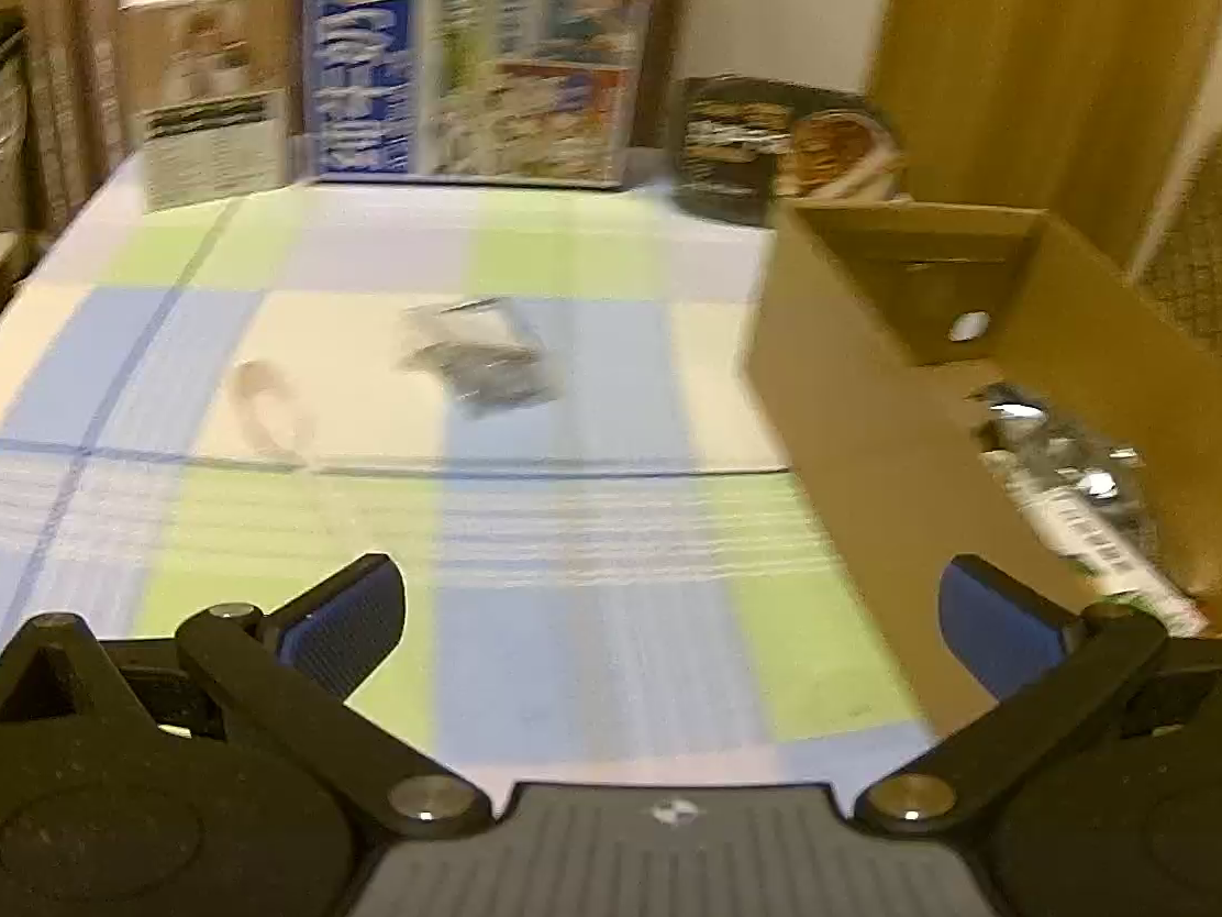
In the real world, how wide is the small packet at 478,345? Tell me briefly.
Looks like 8.3 cm.
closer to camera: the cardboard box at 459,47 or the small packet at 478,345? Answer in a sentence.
The nearer one is the small packet.
